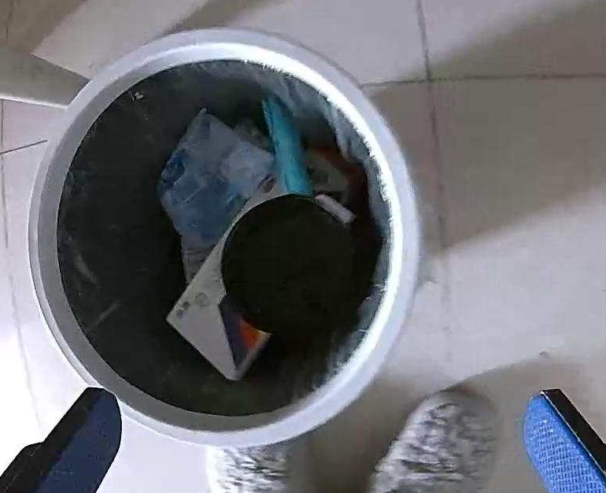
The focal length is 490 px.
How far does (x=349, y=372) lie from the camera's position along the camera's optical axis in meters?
0.258

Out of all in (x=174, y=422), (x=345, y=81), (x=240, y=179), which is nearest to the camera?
(x=345, y=81)

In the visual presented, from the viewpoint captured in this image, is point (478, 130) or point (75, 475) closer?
point (75, 475)

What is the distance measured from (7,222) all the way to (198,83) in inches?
18.94

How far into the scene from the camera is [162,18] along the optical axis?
1.766 ft

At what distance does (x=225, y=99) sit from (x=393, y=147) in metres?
0.145

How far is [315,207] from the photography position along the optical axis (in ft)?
1.036

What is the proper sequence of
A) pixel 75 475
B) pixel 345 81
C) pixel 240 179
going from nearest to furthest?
pixel 75 475
pixel 345 81
pixel 240 179

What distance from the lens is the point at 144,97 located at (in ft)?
0.973

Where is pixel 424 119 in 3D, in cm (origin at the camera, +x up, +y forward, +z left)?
(13.5, 48.8, -12.7)

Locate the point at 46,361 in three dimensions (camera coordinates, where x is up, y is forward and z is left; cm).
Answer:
(-16.3, 61.4, 37.0)

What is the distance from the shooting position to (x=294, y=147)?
1.082ft

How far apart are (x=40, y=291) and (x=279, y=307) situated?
163mm

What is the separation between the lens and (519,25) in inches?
18.00

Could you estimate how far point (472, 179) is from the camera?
483mm

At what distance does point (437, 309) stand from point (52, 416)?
0.564 meters

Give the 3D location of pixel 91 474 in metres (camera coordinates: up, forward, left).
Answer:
(-0.050, 0.091, 0.047)

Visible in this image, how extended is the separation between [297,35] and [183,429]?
1.386ft

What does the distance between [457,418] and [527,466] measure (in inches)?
5.58

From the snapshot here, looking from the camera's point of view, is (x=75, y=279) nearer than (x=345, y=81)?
No

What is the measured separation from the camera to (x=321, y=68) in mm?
242

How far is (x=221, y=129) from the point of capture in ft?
1.091
